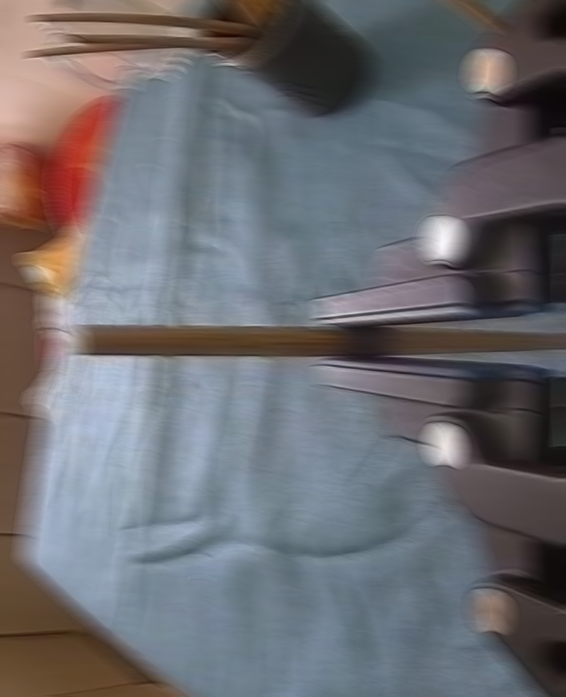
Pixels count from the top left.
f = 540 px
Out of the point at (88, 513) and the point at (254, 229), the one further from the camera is the point at (88, 513).
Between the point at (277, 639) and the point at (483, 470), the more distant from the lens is the point at (277, 639).
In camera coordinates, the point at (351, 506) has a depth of 305 mm.
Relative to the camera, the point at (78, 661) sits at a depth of 1360 mm.
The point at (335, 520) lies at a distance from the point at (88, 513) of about 287 mm.
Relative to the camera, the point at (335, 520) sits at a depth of 309 mm.
